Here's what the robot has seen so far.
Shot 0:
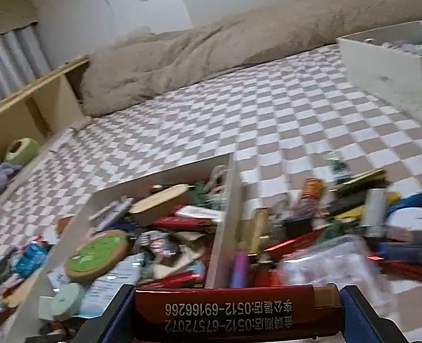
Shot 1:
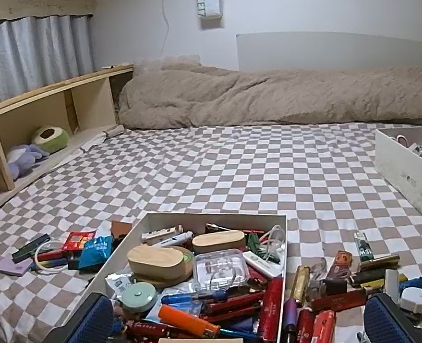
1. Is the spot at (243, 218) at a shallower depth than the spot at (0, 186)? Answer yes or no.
yes
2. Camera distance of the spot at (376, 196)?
59.4 centimeters
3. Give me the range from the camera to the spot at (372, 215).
52.5 centimeters
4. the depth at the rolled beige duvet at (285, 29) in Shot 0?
99.8 centimeters
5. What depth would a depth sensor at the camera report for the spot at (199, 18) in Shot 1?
142.7 centimeters
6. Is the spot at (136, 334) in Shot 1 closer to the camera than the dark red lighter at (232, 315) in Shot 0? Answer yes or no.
no
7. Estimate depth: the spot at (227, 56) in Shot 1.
146.9 centimeters
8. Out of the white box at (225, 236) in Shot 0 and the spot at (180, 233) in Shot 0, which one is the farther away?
the spot at (180, 233) in Shot 0
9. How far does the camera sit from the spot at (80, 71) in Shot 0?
136.4 centimeters
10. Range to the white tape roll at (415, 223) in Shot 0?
20.9 centimeters
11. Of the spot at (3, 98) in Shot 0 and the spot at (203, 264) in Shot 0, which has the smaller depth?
the spot at (203, 264) in Shot 0
